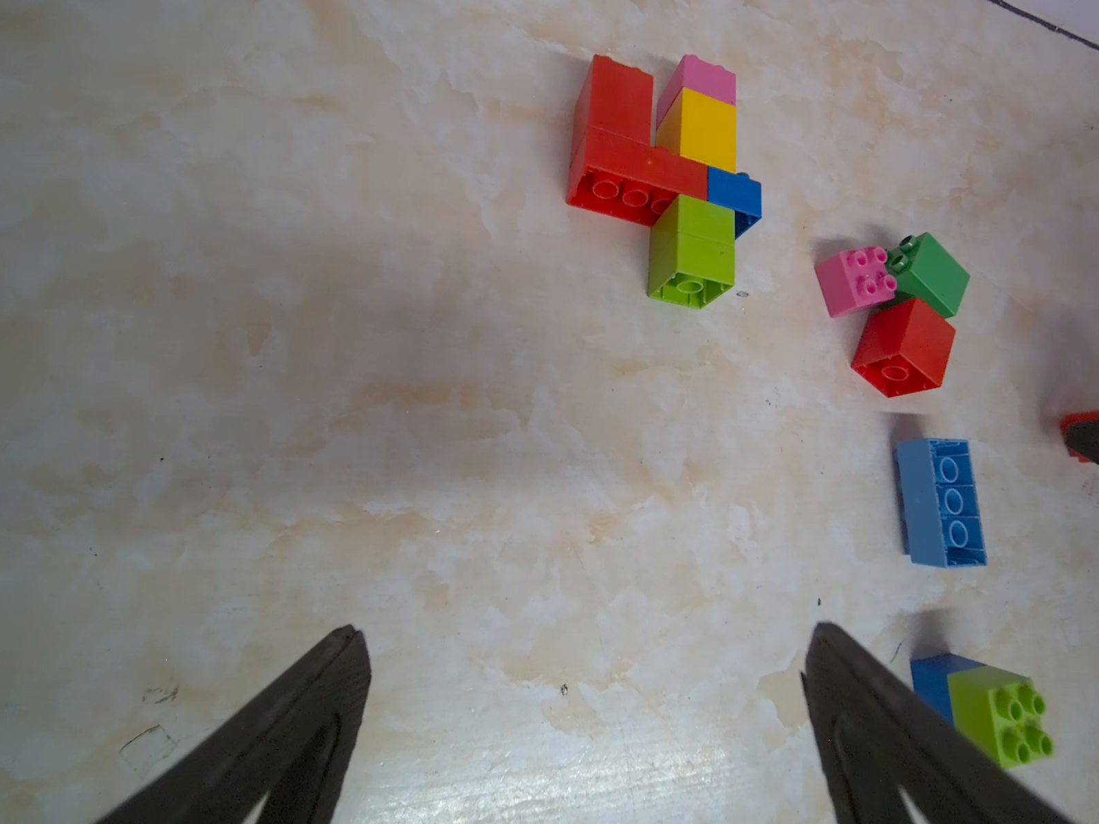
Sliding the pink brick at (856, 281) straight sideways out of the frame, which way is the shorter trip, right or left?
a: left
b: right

b

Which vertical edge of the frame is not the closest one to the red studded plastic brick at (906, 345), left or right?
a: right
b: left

b

